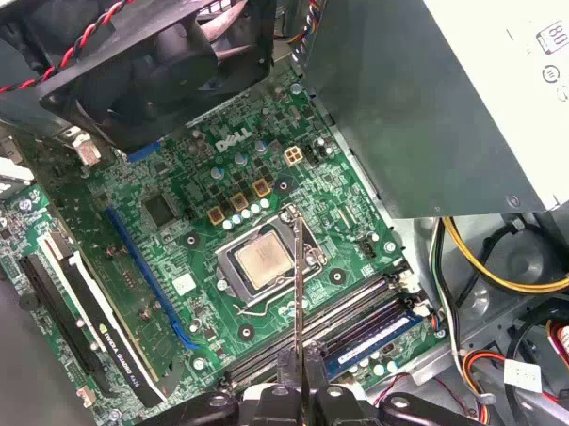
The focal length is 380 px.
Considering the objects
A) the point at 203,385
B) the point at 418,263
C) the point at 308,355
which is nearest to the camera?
the point at 308,355

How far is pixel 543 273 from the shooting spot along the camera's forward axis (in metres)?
0.284

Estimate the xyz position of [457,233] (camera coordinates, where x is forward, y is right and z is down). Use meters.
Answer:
(0.254, 0.117, 0.014)

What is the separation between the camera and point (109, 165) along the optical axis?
255mm

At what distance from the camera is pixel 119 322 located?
0.188 m

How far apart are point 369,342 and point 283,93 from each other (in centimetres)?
18.6

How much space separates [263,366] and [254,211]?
108 mm

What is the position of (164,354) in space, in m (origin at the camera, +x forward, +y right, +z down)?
(0.210, -0.069, 0.081)

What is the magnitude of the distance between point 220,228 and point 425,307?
0.496 feet

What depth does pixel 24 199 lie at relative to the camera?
0.244 m

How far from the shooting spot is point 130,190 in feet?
0.840

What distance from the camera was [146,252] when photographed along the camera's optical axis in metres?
0.254

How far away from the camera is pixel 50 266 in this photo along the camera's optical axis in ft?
0.803

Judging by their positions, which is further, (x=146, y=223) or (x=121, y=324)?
(x=146, y=223)

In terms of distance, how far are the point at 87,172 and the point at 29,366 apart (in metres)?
0.129

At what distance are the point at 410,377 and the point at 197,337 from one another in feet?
0.509

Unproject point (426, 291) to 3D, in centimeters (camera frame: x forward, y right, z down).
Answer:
(27.2, 10.3, 5.7)

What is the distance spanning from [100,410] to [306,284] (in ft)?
0.532

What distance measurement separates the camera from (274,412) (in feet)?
0.306

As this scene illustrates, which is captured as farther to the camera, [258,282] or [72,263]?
[258,282]

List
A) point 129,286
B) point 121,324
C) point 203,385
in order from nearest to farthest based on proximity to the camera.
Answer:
point 121,324
point 129,286
point 203,385

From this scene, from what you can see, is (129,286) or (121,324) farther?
(129,286)

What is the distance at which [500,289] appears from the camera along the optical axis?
276 mm
